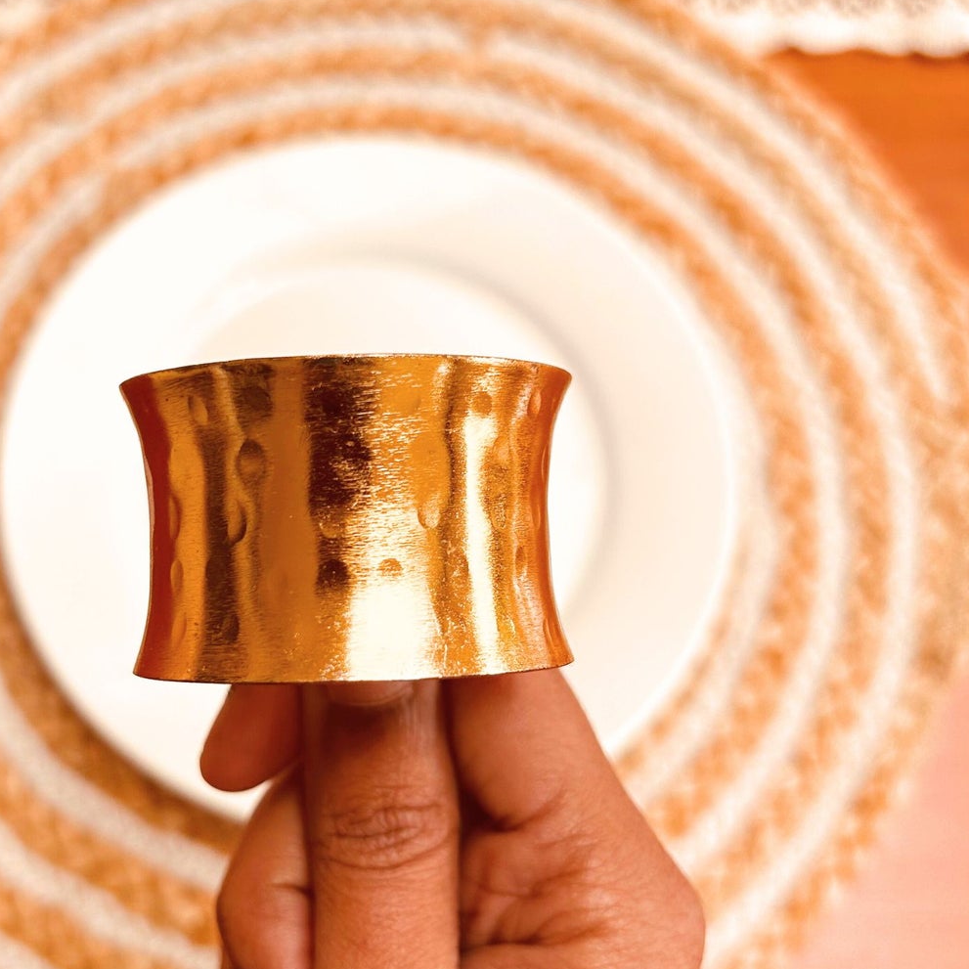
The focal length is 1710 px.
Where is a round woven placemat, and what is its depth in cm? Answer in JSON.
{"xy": [110, 135], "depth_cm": 50.1}
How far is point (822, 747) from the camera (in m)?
0.49
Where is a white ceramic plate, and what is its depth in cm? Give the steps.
Pixel: (374, 296)
Endpoints: (2, 425), (726, 386)
Span in pixels = √((726 - 2)² + (425 - 386)²) = 725 px
Actual span ≈ 19.8 cm
Depth = focal length · actual span / span in pixels = 1710 · 19.8 / 725 = 46.7 cm
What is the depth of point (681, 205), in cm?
50.7
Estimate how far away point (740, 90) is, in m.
0.51
